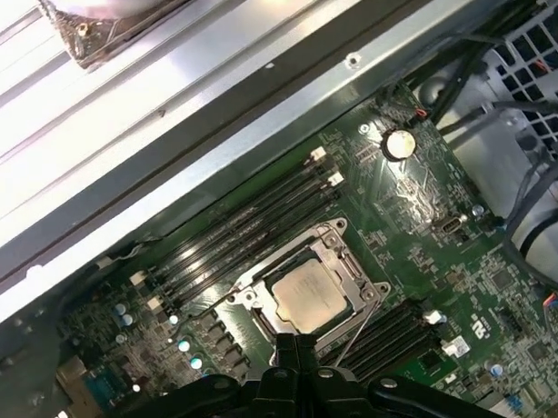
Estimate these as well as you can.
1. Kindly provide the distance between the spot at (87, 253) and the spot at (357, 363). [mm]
210 millimeters
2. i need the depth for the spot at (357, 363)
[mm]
255 millimeters
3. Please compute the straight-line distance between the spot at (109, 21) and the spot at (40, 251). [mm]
230 millimeters
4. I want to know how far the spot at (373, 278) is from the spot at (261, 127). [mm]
183 millimeters
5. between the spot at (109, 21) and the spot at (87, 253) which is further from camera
The spot at (109, 21)
